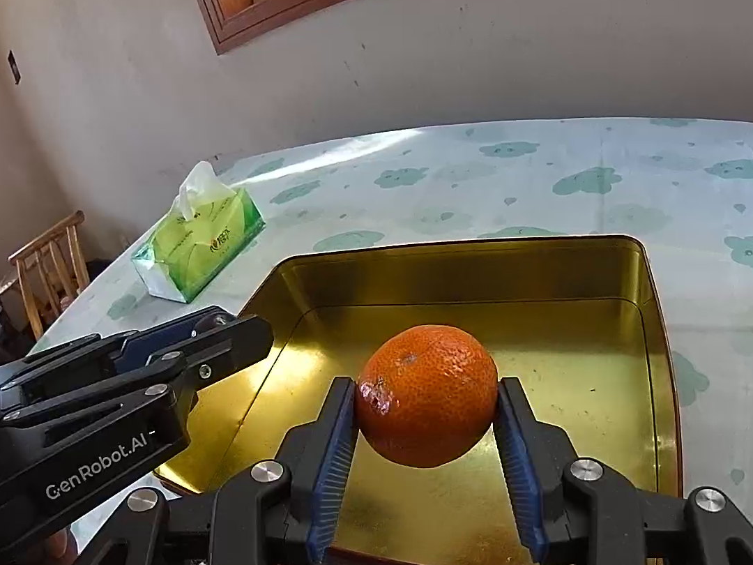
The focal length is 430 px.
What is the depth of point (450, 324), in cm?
26.9
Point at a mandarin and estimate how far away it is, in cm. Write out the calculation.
Location: (426, 398)
Endpoints: (355, 396), (496, 396)
Size in pixels = 496 - 355 = 141 px
True size: about 3.6 cm
Distance = focal length * true size / size in pixels = 430 * 3.6 / 141 = 11.0 cm
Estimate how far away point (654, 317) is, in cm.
17.9
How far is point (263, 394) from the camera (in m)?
0.259
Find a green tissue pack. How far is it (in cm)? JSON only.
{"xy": [213, 219], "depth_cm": 40.0}
